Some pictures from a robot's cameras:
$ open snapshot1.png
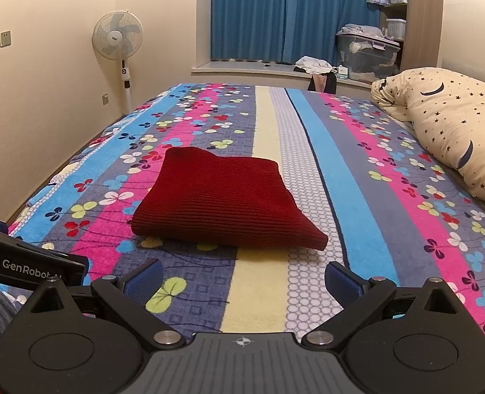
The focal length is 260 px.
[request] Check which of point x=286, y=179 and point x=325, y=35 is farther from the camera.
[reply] Point x=325, y=35.
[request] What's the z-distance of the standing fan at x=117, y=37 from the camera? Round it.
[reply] The standing fan at x=117, y=37 sits about 158 centimeters away.
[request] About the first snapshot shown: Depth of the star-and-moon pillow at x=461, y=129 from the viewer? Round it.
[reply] It's about 70 centimeters away.
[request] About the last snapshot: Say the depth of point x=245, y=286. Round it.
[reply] Somewhere near 40 centimeters.
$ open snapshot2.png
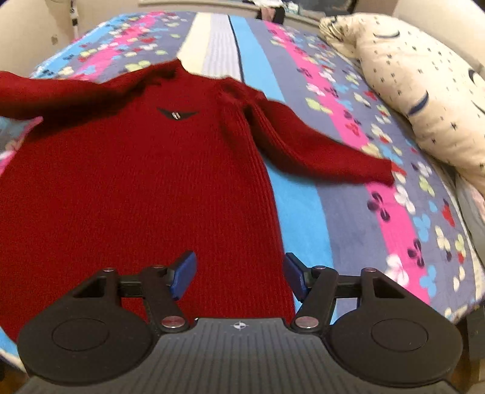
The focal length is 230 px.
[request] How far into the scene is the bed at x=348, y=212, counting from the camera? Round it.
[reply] Roughly 35 centimeters from the viewpoint.
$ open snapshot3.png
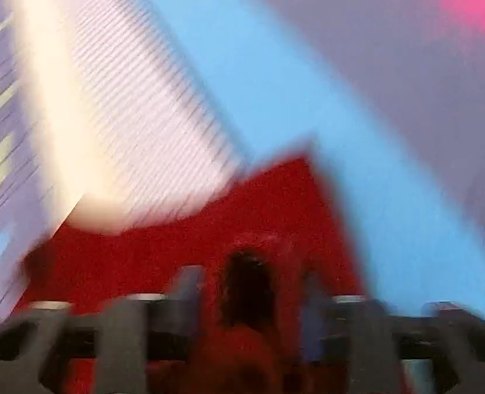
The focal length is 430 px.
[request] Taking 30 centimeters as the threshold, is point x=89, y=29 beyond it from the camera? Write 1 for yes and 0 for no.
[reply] 1
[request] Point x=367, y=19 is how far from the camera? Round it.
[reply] It's 35 centimeters away.
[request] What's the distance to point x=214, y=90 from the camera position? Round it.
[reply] 40 centimeters.
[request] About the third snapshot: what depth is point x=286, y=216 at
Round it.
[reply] Looks like 29 centimeters.
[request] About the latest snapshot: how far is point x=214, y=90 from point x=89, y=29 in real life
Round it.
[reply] Approximately 26 centimeters.
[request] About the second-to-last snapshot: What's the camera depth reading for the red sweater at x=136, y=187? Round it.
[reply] The red sweater at x=136, y=187 sits about 28 centimeters away.
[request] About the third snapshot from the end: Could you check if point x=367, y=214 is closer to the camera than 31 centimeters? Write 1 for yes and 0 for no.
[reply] 0
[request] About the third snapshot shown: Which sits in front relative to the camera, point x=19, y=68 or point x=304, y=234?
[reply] Point x=304, y=234 is closest.
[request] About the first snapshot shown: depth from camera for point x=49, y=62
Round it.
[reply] Depth: 119 centimeters.
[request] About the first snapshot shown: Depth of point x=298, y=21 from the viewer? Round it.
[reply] Point x=298, y=21 sits about 222 centimeters away.
